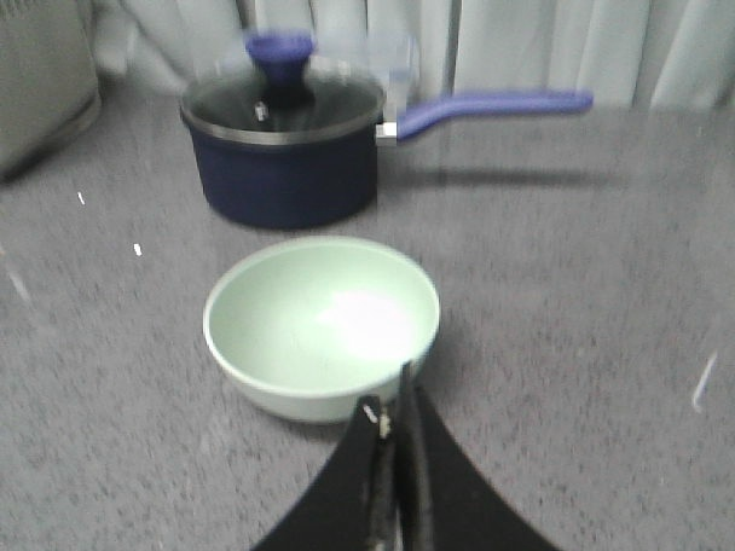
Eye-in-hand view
How far off are the gripper fingertips from the green bowl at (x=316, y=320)? Round it.
29 cm
